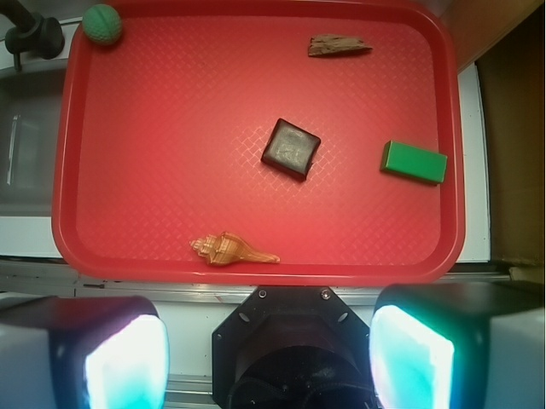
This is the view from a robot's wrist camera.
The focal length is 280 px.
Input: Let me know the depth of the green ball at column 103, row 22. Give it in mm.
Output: That's 285 millimetres.
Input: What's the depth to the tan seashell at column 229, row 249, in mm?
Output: Somewhere near 260 millimetres.
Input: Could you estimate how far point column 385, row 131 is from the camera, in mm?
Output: Around 287 millimetres.
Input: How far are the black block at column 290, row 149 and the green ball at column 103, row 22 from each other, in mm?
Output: Just about 247 millimetres.
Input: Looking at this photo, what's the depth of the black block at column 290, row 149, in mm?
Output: 270 millimetres or so.
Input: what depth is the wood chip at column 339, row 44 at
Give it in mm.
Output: The camera is 290 millimetres from the wood chip at column 339, row 44.
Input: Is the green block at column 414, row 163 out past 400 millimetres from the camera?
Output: no
